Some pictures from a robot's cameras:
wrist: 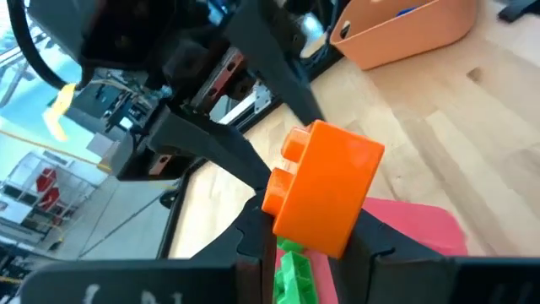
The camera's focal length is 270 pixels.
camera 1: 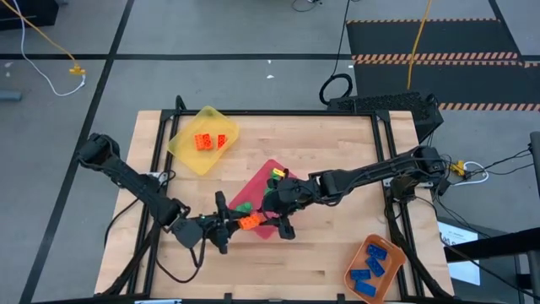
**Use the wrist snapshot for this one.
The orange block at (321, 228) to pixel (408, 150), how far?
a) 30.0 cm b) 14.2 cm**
a

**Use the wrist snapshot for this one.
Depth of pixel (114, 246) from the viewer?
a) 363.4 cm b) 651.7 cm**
a

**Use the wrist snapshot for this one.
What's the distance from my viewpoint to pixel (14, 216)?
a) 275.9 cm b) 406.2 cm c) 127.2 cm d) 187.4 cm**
b

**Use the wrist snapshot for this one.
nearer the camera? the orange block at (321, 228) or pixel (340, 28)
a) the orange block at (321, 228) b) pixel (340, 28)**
a

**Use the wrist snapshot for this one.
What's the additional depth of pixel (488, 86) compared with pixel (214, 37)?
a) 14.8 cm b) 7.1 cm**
a

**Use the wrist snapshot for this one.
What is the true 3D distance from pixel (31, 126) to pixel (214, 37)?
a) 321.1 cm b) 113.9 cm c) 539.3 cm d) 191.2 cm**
c

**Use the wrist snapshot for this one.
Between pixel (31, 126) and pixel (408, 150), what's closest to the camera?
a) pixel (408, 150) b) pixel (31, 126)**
a

